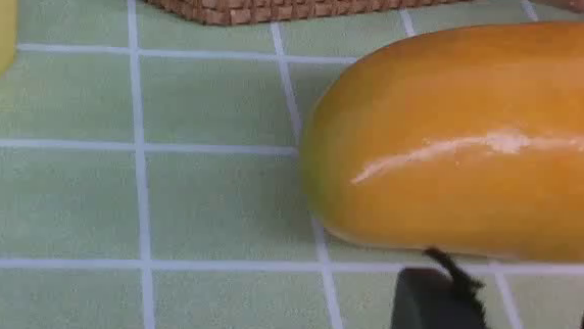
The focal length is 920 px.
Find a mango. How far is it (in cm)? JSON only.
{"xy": [523, 139], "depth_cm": 21.1}
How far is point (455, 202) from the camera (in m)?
0.213
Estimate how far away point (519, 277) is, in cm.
24.6
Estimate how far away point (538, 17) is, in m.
0.326
